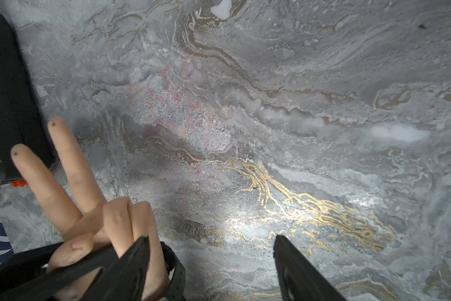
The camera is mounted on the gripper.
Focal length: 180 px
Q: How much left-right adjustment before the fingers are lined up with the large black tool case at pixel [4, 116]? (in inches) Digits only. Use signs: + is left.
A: 13.6
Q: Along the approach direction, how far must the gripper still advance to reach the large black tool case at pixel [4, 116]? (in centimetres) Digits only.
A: 21.3
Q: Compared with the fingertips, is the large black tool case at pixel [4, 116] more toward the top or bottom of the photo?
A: top
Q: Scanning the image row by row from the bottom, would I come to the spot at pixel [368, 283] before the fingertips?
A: yes
